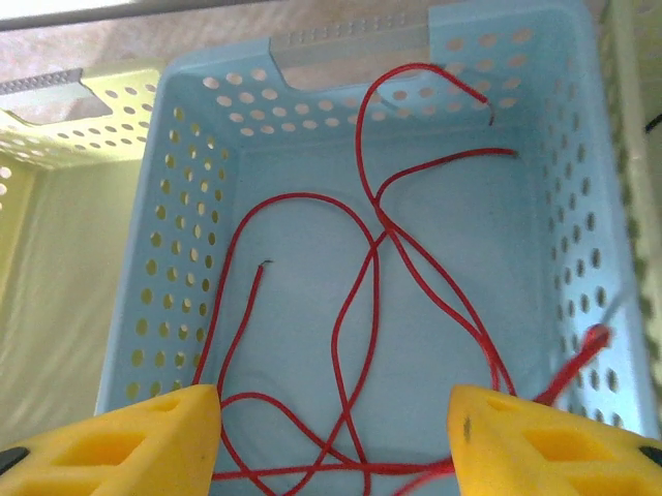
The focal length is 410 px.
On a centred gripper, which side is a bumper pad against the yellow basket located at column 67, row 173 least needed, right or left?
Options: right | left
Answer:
right
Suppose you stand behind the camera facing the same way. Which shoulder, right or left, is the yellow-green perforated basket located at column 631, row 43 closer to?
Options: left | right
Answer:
right
